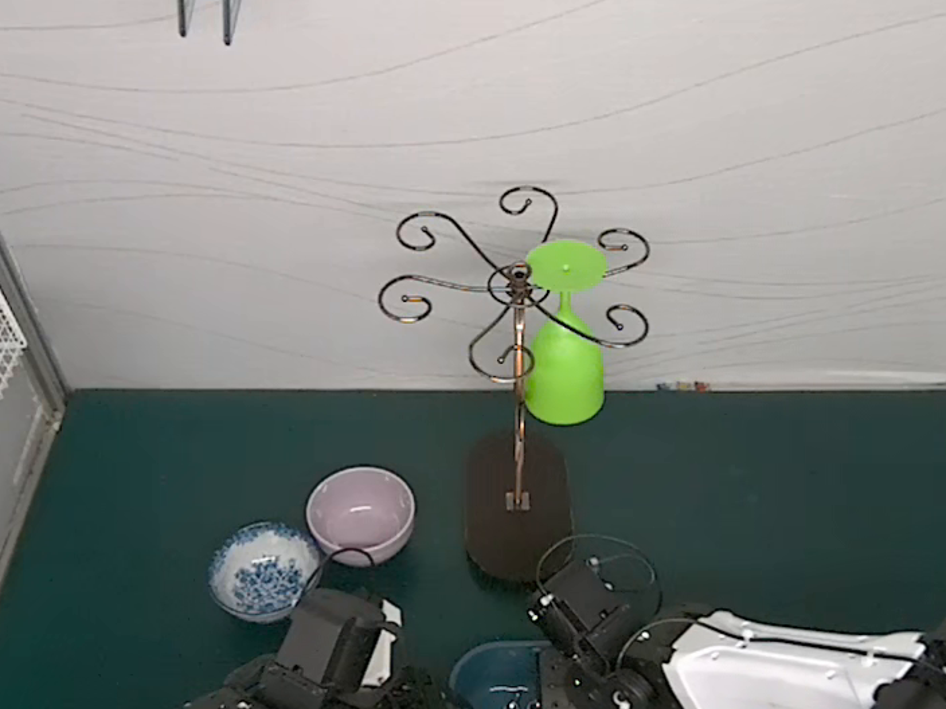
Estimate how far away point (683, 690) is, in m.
0.669
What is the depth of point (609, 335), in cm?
83.3
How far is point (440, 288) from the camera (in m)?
0.886
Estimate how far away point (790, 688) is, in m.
0.591
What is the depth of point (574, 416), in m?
0.993
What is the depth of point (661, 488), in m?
1.155
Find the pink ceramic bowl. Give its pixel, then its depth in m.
(358, 514), 1.070 m
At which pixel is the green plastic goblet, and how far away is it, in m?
(565, 363), 0.947 m
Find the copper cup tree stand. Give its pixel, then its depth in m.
(522, 481), 1.078 m
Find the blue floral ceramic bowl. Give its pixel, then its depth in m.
(266, 571), 1.051 m
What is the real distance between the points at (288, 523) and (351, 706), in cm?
34.8
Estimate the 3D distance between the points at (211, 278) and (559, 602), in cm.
62.8
